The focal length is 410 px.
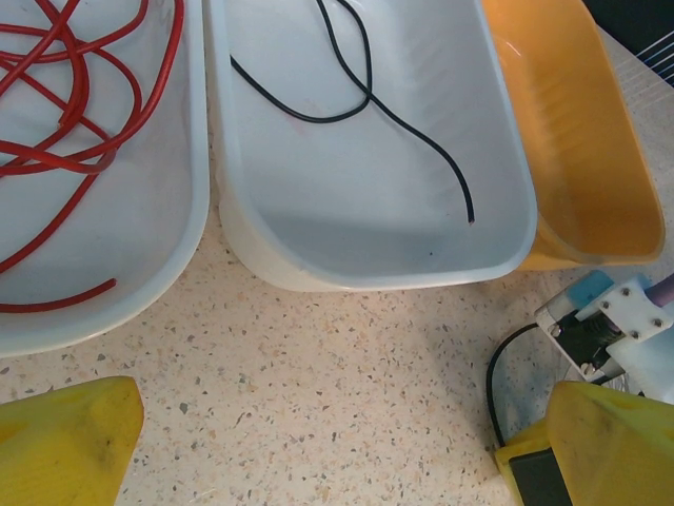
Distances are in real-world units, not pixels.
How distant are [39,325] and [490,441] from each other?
0.238m

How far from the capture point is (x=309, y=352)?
20.5 centimetres

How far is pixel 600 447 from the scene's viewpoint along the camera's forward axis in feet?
0.249

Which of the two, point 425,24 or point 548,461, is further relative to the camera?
point 425,24

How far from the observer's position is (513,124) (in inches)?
8.89

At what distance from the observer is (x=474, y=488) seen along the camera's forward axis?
0.230 meters

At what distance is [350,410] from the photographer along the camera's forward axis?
0.206m

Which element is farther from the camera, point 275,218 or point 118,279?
point 275,218

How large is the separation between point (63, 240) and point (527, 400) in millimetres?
278

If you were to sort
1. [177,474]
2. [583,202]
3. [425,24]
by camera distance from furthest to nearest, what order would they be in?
[583,202], [425,24], [177,474]

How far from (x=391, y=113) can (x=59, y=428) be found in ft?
0.811

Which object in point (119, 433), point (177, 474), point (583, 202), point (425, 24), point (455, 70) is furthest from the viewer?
point (583, 202)

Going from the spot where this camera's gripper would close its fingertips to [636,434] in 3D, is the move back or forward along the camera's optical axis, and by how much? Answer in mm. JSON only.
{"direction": "back", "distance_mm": 26}

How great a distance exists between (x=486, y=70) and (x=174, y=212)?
19.5cm

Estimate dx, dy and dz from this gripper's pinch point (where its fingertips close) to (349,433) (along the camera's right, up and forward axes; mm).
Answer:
(5, -56, 110)

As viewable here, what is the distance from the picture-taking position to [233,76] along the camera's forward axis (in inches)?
8.83

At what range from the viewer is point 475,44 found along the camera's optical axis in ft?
0.802

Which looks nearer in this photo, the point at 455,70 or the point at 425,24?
the point at 455,70

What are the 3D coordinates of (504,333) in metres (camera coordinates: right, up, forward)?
(0.114, -0.055, 0.277)

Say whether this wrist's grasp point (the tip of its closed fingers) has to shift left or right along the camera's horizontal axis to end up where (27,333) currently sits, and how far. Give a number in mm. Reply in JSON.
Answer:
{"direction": "left", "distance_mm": 78}

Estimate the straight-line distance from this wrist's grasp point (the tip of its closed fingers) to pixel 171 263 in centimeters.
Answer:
6.6

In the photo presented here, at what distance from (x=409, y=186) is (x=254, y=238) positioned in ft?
0.482

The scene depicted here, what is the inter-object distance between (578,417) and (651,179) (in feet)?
1.000

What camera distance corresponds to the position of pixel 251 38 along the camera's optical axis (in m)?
0.237

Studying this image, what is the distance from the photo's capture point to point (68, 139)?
17.5cm

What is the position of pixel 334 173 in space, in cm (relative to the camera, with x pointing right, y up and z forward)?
(-0.1, 4.6, 23.9)

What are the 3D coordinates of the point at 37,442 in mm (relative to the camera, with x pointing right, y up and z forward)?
(-48, -30, 65)
